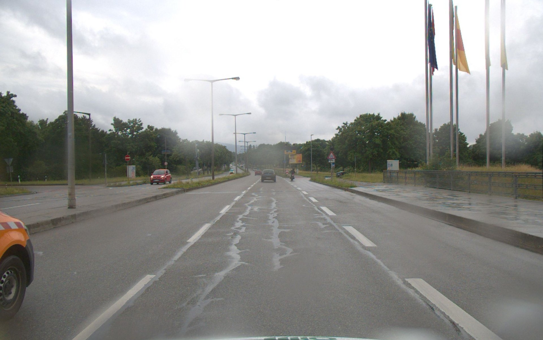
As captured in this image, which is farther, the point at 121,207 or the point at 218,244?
the point at 121,207

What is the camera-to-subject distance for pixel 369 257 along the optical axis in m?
8.01

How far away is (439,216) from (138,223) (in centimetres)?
922

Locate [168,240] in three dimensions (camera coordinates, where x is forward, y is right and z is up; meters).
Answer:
(9.31, -2.19, -1.43)

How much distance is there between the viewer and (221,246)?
8960 mm

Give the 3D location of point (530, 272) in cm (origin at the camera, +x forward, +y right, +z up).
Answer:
(677, 378, -149)

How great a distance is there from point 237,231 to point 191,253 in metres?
2.70

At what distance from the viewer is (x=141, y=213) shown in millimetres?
14615

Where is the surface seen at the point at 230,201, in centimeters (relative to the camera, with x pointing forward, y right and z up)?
(1960, -194, -141)

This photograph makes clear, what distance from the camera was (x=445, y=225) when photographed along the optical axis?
1247 cm

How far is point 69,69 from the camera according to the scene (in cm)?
1345

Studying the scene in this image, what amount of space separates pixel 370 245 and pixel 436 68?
47.6 metres

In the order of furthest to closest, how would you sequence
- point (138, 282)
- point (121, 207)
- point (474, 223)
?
point (121, 207), point (474, 223), point (138, 282)

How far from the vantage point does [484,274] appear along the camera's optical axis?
6.82 meters

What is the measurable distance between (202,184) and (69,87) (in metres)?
21.7

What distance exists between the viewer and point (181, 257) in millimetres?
7718

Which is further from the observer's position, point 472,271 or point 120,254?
point 120,254

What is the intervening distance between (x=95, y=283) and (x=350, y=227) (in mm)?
7149

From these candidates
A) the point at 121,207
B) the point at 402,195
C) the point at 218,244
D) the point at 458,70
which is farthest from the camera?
the point at 458,70

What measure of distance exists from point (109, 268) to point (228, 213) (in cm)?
817

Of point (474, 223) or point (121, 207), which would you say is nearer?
point (474, 223)

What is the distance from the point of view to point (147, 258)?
7509mm

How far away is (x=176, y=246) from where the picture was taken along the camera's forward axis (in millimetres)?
8729
